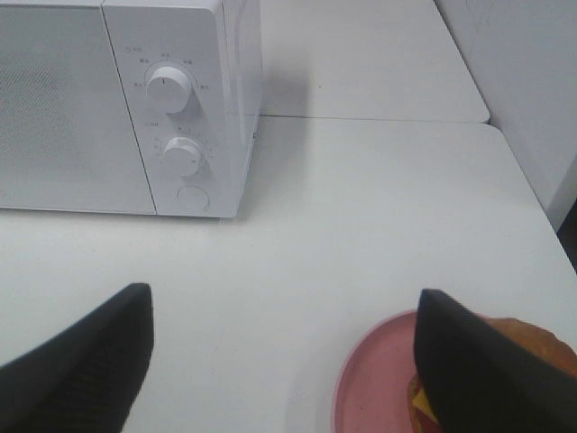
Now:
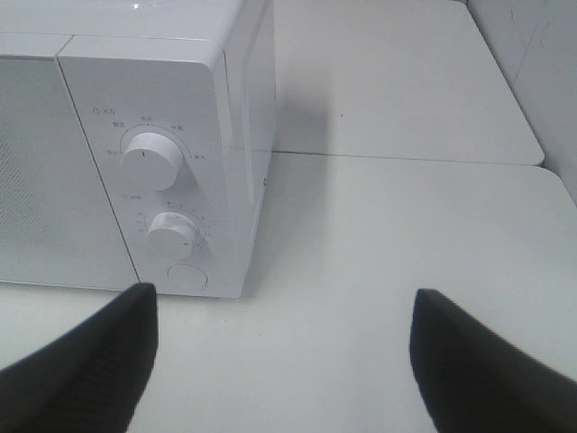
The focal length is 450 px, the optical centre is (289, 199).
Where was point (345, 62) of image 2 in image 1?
[323, 44]
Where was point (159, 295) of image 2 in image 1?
[169, 217]
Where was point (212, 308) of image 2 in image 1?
[212, 228]
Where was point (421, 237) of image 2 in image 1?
[384, 176]
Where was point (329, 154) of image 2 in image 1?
[308, 117]
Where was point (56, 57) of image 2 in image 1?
[101, 6]
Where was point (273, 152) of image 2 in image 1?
[261, 115]
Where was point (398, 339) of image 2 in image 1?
[363, 246]
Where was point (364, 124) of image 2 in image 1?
[339, 93]
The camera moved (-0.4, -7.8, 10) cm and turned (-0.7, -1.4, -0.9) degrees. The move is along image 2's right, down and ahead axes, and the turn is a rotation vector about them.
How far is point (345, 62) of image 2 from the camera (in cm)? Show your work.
In image 1: (323, 44)
Lens distortion: small
Without the rotation = (323, 44) rotated by (0.7, 1.4, 0.9) degrees = (337, 38)
Parallax in y = 38 - 62 = -24 px
Pixels from centre = 38 - 199 = -161 px
Depth = (focal length × move down - pixels from centre × move ahead) / parallax = (450 × (-7.8) - (-161) × 10) / (-24) = (-3510 - (-1610)) / (-24) = -1900 / (-24) = 79.2 cm
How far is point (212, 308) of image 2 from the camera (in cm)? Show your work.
In image 1: (212, 228)
Lens distortion: small
Without the rotation = (212, 228) rotated by (0.7, 1.4, 0.9) degrees = (223, 221)
Parallax in y = 221 - 308 = -87 px
Pixels from centre = 221 - 199 = 22 px
Depth = (focal length × move down - pixels from centre × move ahead) / parallax = (450 × (-7.8) - 22 × 10) / (-87) = (-3510 - 220) / (-87) = -3730 / (-87) = 42.9 cm
